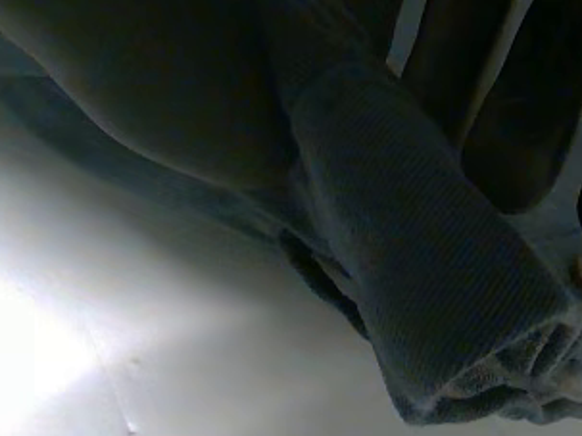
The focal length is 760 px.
Distance between the point at (362, 408) and the point at (64, 433) please
Answer in meters. Round it.
Close to 0.07 m.
Which is nearer in depth, the point at (60, 164) or the point at (64, 433)?
I'd say the point at (64, 433).
the camera and the point at (164, 296) more than 0.28 m apart? Yes or no?
no
Depth ordering question: the point at (254, 411) in front of the point at (66, 210) relative to the camera? Yes or no?
yes
Quick one: the point at (33, 160) or the point at (362, 408), which is farther out from the camera?
The point at (33, 160) is further.
